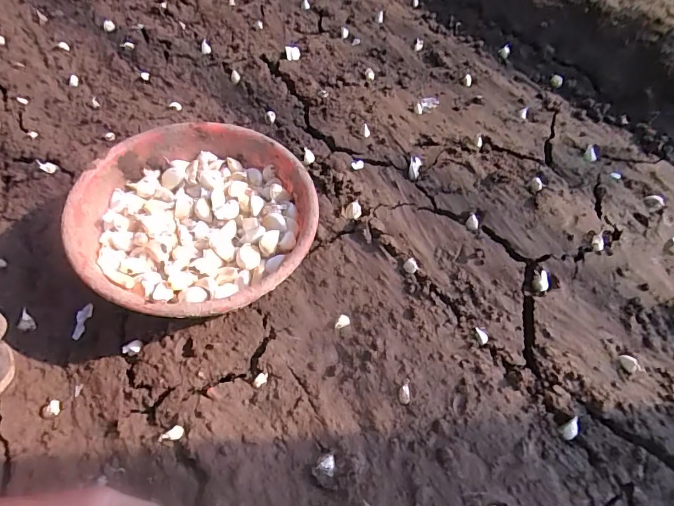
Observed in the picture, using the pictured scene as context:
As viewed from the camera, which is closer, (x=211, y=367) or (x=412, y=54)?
(x=211, y=367)

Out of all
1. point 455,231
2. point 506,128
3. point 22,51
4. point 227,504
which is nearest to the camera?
point 227,504

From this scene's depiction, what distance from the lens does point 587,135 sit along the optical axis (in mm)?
662

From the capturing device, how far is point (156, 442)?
0.465 meters

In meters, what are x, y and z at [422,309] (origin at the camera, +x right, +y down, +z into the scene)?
(0.108, 0.071, 0.536)

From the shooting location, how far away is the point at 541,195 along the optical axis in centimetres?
58.6

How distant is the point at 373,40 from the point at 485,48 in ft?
0.700

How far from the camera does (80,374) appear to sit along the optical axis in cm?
51.6

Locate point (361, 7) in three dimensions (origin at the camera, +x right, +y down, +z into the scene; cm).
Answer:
(5.1, -51.4, 89.2)

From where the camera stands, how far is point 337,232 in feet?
1.936

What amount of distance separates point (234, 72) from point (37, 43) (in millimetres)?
544

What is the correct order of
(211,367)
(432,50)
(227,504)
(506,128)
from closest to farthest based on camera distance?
(227,504)
(211,367)
(506,128)
(432,50)

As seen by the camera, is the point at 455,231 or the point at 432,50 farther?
the point at 432,50

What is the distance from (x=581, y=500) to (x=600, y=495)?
0.021 metres

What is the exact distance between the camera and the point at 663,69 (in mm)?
661

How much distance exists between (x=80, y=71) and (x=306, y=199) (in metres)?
0.670

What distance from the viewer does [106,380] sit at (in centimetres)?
50.2

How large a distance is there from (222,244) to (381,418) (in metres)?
0.289

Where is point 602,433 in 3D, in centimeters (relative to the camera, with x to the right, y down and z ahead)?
(28.2, 19.2, 45.3)

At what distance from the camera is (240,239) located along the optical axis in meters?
0.551

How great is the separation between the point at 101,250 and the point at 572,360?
0.572m

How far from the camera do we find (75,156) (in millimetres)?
704

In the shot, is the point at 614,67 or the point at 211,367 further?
the point at 614,67
